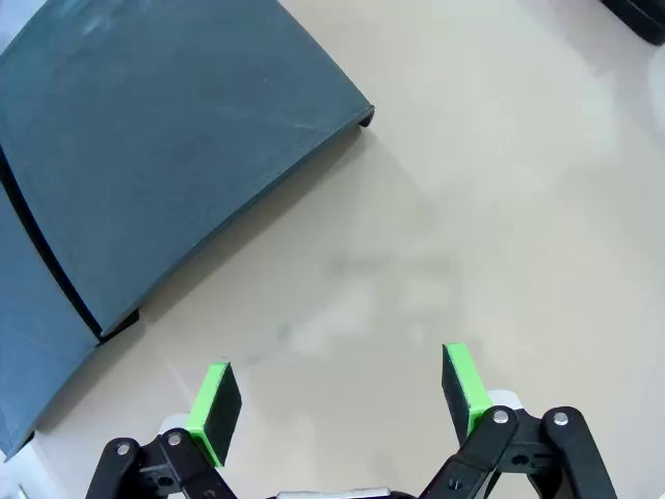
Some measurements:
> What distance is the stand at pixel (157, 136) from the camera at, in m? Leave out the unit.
0.194
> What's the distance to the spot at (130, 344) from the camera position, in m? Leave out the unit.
0.268
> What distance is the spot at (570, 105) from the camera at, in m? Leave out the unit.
0.231
